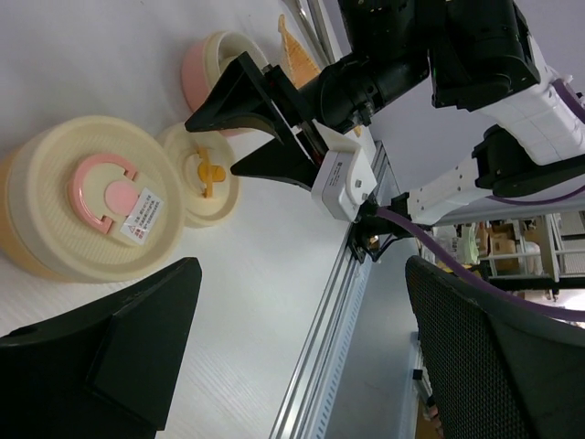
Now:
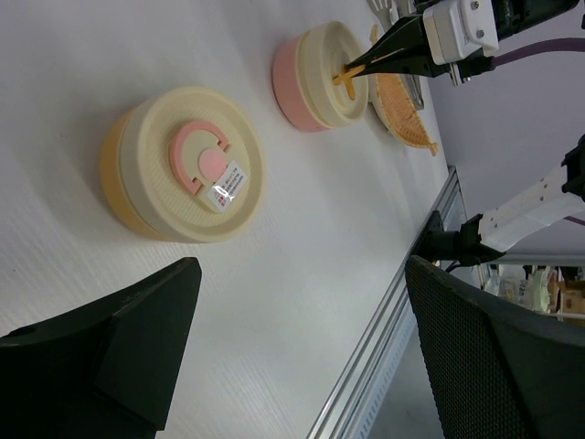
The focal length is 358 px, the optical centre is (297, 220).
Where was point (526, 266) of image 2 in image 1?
[455, 225]
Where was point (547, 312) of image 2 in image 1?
[478, 262]
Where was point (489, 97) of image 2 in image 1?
hidden
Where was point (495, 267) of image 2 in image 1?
[429, 229]
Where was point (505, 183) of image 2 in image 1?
[428, 152]
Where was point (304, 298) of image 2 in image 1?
[248, 302]
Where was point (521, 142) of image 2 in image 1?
[438, 113]
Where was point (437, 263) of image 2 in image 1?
[375, 238]
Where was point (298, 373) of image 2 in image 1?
[252, 375]
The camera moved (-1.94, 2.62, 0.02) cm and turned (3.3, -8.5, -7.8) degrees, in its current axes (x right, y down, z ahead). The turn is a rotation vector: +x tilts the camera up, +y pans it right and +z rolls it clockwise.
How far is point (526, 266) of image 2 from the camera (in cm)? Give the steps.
In image 1: (455, 225)
Lens distortion: small
Without the rotation = (455, 225) rotated by (-3.3, 8.5, 7.8) degrees = (520, 274)
Shift in y = 274 - 266 = 8 px, too small to triangulate
Depth ≈ 120.7 cm
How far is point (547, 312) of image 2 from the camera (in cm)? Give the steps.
In image 1: (478, 262)
Lens distortion: small
Without the rotation = (478, 262) rotated by (-3.3, 8.5, 7.8) degrees = (543, 319)
Shift in y = 319 - 312 = 7 px, too small to triangulate
Depth ≈ 111.0 cm
